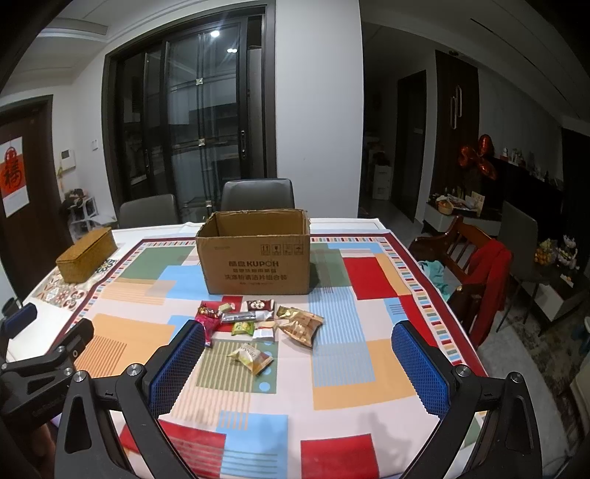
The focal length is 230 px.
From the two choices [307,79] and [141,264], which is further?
[307,79]

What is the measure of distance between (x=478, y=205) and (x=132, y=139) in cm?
383.0

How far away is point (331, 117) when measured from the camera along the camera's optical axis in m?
1.304

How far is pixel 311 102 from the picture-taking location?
1.252 metres

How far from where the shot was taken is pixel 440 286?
75.5cm

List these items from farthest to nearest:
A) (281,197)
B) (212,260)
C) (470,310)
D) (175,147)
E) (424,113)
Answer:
1. (424,113)
2. (175,147)
3. (281,197)
4. (470,310)
5. (212,260)

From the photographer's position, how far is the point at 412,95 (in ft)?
7.639

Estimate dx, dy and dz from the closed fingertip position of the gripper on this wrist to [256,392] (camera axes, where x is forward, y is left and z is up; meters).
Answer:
(0.168, 0.065, -0.177)

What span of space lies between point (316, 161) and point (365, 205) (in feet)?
6.972

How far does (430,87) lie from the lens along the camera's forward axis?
176.9cm

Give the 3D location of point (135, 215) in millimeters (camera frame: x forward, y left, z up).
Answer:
(928, 828, 195)

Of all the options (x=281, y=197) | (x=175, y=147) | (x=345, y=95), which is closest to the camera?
(x=281, y=197)

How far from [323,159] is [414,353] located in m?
1.542

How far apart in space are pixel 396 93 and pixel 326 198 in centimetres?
281.5

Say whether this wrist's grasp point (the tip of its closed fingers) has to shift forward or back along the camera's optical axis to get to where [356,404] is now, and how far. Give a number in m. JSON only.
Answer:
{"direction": "forward", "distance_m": 0.147}

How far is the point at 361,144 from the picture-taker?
1397mm

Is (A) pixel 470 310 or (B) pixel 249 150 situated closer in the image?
(A) pixel 470 310

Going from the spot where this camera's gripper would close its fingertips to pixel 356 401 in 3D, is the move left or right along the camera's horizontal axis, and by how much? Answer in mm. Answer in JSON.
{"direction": "right", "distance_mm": 86}

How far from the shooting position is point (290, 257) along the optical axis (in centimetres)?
44.3

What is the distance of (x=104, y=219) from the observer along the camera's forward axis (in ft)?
5.288

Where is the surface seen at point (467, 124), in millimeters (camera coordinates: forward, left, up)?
(1759, -1943, 1489)

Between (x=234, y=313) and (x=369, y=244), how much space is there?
0.479m

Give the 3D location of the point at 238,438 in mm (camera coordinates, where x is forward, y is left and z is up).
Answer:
(227, 83, -254)

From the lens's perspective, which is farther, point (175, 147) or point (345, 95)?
point (175, 147)

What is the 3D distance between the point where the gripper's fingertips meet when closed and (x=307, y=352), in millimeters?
273

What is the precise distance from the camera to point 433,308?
1.436 feet

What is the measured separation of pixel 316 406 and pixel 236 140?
1677 mm
